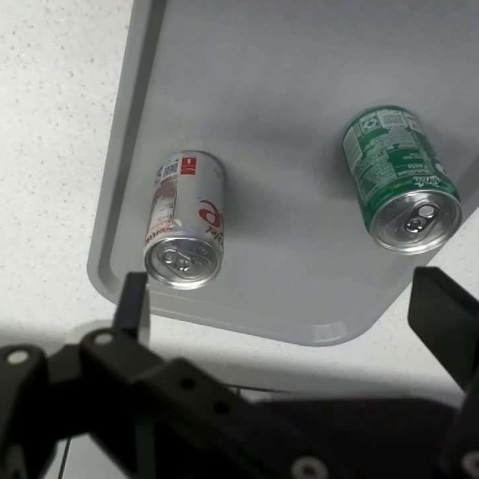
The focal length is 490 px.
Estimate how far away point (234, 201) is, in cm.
43.1
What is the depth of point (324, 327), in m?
0.539
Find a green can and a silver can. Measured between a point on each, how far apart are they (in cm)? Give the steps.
Green can: pixel (397, 167), depth ≈ 30.4 cm
Silver can: pixel (187, 206), depth ≈ 33.7 cm
Difference across the image ≈ 13.3 cm
Depth difference = 33.7 - 30.4 = 3.3 cm
Total distance = sqrt(difference across the image^2 + depth difference^2) = sqrt(13.3^2 + 3.3^2) = 13.7 cm
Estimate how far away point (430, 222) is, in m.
0.300
